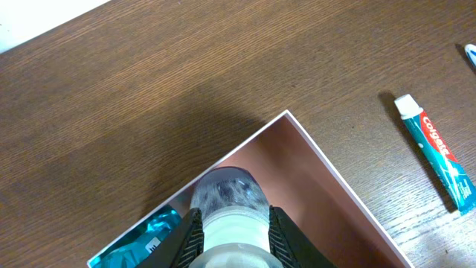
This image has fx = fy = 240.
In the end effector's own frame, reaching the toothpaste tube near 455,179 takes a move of 235 mm right, 86 mm down and 141 mm forward.
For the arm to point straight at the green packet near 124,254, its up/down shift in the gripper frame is 87 mm down.
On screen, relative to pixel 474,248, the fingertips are higher.
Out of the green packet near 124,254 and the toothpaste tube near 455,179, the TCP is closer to the green packet.
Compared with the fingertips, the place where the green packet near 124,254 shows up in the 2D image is lower.
